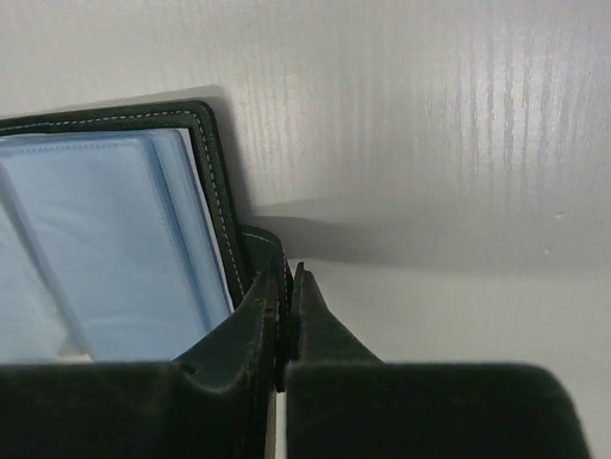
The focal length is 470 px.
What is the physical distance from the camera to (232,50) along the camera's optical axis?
128 mm

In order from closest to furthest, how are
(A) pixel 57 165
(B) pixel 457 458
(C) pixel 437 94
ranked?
(B) pixel 457 458 → (C) pixel 437 94 → (A) pixel 57 165

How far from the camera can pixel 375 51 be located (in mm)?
122

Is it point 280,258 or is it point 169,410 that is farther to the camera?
point 280,258

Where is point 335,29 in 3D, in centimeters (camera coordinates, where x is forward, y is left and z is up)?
(12.1, -0.8, 5.2)

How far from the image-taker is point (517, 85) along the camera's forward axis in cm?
12.1

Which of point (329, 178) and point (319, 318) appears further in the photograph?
point (329, 178)

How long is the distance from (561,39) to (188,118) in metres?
0.101

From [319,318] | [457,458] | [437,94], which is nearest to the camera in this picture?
[457,458]

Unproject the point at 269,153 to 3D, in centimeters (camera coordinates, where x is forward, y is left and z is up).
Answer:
(14.2, 1.1, 2.3)

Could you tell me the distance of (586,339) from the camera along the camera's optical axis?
6.24 inches

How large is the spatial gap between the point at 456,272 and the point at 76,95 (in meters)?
0.133

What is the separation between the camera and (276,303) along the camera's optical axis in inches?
4.53

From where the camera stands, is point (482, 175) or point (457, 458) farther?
point (482, 175)

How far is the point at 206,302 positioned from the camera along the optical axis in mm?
170

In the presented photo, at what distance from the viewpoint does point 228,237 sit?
0.499 feet

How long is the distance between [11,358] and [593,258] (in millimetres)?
234

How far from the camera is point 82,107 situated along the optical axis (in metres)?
0.145

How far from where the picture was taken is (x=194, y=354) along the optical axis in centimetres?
8.4

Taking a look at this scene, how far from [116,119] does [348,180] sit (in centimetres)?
7.2

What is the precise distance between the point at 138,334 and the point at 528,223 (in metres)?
0.145

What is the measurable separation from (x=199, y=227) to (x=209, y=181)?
0.018 m

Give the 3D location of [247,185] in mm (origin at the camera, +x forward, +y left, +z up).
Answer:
(149, 19, 14)
